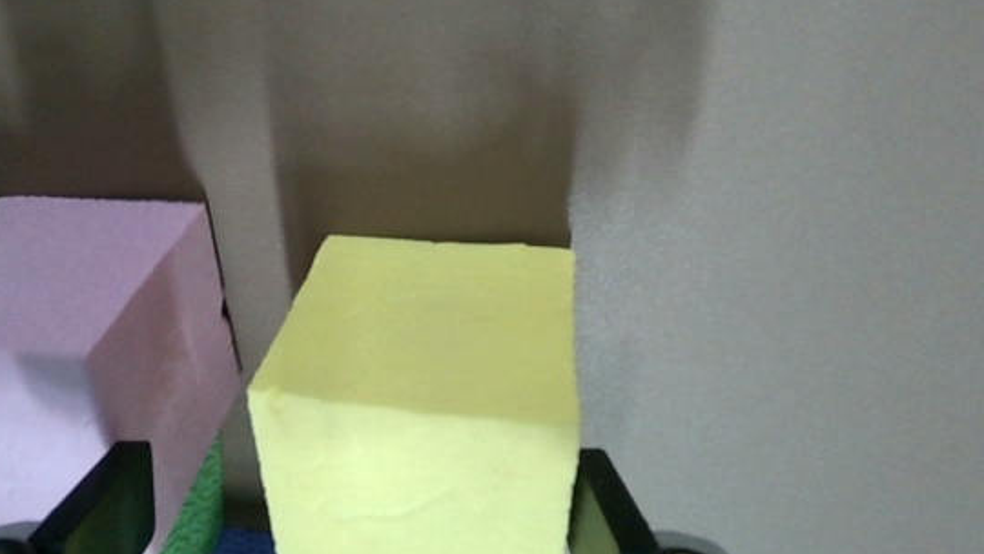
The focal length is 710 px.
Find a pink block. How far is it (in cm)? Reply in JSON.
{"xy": [59, 332], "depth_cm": 14.0}
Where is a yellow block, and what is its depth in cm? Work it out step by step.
Position in the image: (414, 400)
Edge pixels: (248, 394), (579, 438)
Size in pixels = sqrt((579 - 248)^2 + (438 - 394)^2) = 334 px
Physical size ≈ 6.1 cm
Depth = focal length * physical size / size in pixels = 710 * 6.1 / 334 = 13.0 cm
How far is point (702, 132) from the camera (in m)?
0.159
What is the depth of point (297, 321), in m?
0.150
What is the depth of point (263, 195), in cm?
18.0
